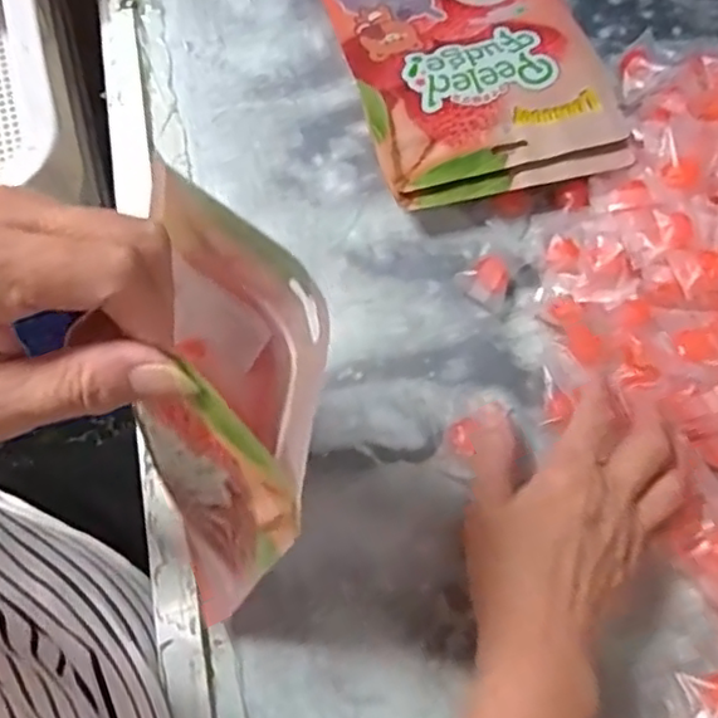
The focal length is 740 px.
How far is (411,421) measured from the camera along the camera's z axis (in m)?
0.446

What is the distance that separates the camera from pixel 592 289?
0.447 meters

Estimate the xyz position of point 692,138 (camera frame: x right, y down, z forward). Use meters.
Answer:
(0.196, -0.130, 0.435)

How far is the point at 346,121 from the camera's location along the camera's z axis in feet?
1.611

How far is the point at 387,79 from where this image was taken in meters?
0.464

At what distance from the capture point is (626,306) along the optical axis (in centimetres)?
45.4

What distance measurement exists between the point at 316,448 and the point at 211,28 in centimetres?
30.4

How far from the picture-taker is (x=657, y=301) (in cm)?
44.6

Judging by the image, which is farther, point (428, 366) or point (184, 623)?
point (428, 366)

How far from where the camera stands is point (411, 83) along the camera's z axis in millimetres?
461

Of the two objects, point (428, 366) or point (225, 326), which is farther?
point (428, 366)

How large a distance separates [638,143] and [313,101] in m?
0.212

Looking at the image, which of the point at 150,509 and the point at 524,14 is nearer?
the point at 150,509

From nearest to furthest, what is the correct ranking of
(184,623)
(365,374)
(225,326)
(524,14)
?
(225,326) → (184,623) → (365,374) → (524,14)

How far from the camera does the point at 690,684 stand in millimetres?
416

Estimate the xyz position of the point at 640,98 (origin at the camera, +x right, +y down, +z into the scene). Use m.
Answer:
(0.184, -0.170, 0.478)

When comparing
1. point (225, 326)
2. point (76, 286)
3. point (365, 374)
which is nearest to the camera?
point (76, 286)

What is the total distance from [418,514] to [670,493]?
131 mm

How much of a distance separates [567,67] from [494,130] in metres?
0.068

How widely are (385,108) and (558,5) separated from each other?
162 mm

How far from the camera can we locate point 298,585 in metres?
0.423

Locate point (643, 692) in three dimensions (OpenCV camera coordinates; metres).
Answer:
(0.149, 0.173, 0.420)

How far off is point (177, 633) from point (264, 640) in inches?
1.82
